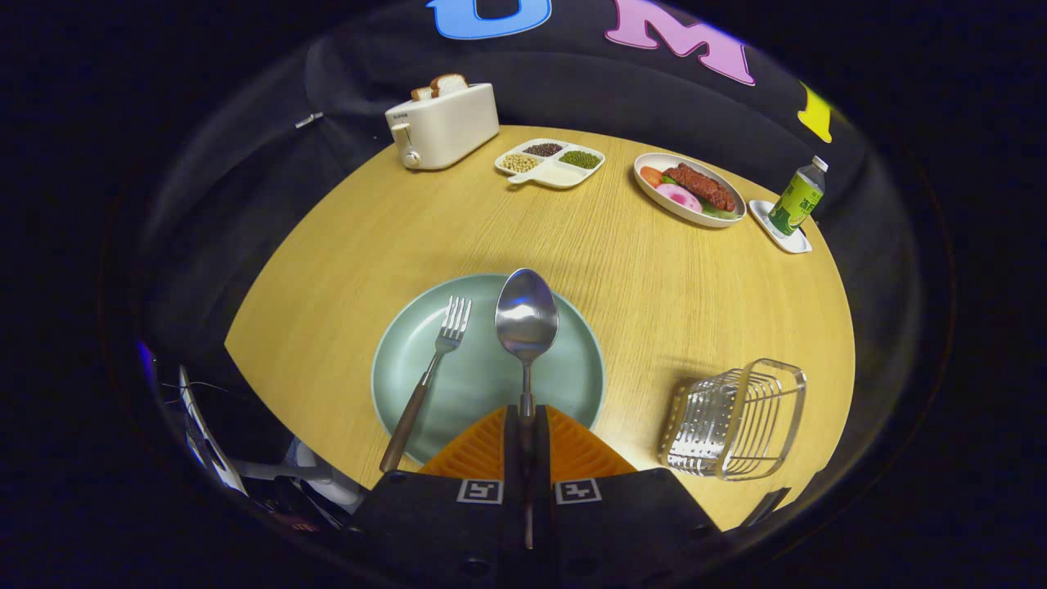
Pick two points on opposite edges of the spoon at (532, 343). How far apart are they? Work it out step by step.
Real size ≈ 3.3 cm
Endpoints: (501, 343), (552, 343)
Apparent size = 552 − 501 = 51 px
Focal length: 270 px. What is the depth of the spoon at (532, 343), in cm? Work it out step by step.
Distance from the camera = focal length × real size / apparent size = 270 × 3.3 / 51 = 17.5 cm
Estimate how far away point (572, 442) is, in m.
0.101
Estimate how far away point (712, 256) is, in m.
0.295
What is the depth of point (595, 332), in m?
0.254
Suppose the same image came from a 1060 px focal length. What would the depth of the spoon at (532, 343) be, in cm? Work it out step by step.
Distance from the camera = focal length × real size / apparent size = 1060 × 3.3 / 51 = 68.6 cm
